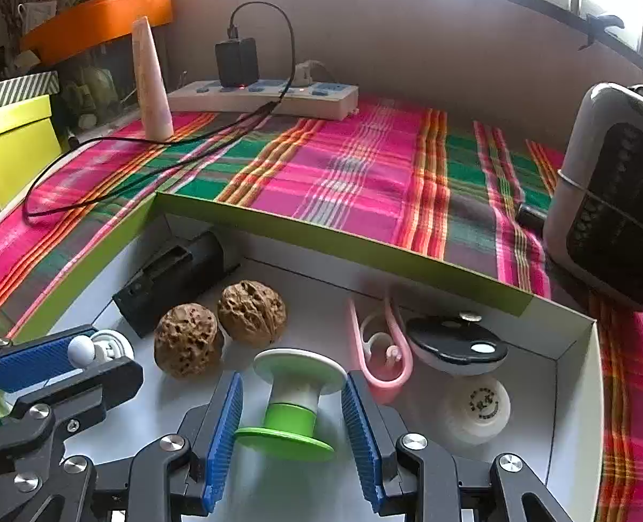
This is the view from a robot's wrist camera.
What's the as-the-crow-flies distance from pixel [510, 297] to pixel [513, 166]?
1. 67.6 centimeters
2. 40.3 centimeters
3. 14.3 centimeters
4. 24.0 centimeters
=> 4
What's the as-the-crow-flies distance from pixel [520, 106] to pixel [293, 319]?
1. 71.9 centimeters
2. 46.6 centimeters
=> 2
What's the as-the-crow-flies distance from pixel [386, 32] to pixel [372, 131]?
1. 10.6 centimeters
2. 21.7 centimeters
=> 2
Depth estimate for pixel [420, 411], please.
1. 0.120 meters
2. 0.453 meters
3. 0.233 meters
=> 1
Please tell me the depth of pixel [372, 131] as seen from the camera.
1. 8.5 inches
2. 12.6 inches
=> 2
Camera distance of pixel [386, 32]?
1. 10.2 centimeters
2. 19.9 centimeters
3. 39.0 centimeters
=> 3
